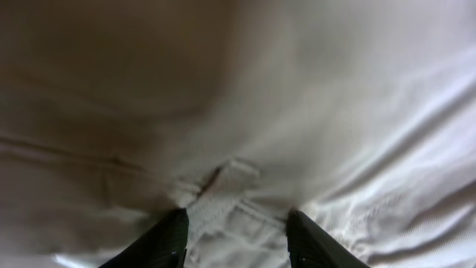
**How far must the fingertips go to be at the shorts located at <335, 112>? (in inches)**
2.2 inches

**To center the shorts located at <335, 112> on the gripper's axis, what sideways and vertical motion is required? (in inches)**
1.5 inches right, 1.6 inches up

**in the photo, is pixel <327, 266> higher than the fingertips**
no

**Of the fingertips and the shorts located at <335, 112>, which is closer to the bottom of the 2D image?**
the fingertips

